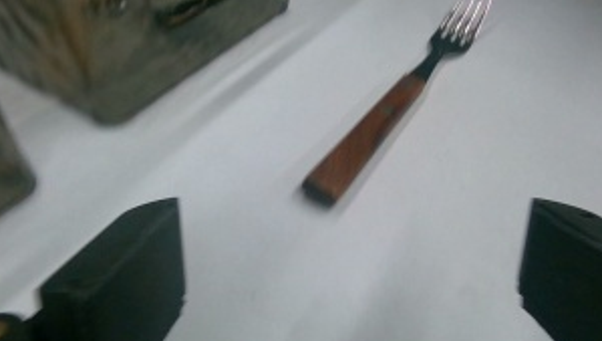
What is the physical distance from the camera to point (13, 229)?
0.530 feet

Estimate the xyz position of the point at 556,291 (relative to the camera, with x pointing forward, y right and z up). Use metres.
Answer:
(0.079, 0.048, -0.023)

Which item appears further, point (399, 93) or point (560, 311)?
point (399, 93)

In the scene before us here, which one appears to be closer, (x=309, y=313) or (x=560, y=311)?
(x=560, y=311)

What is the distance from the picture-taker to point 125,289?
2.74 inches

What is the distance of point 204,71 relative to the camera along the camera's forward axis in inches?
9.23

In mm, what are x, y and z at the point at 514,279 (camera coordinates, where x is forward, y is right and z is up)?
(162, 82, -42)

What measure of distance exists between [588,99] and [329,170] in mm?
172

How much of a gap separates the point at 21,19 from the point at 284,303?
152 millimetres

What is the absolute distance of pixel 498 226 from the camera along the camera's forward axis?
0.18m

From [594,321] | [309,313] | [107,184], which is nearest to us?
[594,321]

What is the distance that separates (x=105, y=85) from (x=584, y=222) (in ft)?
0.58

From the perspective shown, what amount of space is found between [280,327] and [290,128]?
3.89 inches

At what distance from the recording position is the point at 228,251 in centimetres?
16.2

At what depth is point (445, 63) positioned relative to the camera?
260 millimetres

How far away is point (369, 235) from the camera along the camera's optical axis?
172 millimetres

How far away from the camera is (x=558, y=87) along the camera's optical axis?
25.4 cm

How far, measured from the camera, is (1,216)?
0.16 meters

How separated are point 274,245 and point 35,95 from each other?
141 millimetres

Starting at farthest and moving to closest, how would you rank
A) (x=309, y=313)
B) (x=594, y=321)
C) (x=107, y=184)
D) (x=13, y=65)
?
(x=13, y=65) > (x=107, y=184) > (x=309, y=313) > (x=594, y=321)

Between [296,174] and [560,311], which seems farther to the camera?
[296,174]

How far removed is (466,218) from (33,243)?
0.551 feet

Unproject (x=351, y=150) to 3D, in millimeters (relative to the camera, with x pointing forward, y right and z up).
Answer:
(191, 22, 9)
